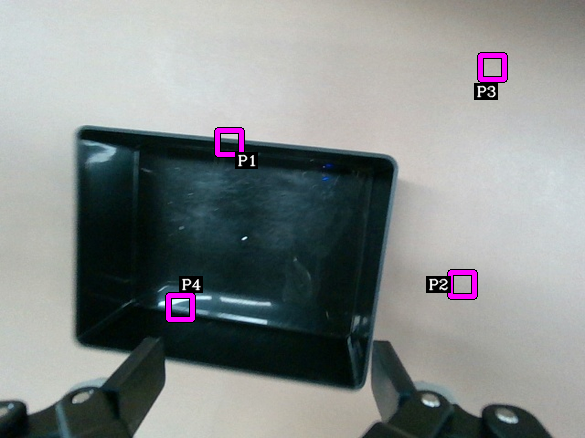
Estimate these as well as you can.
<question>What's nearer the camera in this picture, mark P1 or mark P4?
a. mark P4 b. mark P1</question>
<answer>b.</answer>
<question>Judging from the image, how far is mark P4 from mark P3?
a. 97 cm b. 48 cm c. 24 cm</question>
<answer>b.</answer>
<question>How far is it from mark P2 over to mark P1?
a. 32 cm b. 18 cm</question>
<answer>a.</answer>
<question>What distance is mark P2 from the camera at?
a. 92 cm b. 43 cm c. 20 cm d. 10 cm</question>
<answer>b.</answer>
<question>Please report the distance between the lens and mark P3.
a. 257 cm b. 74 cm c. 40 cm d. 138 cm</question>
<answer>c.</answer>
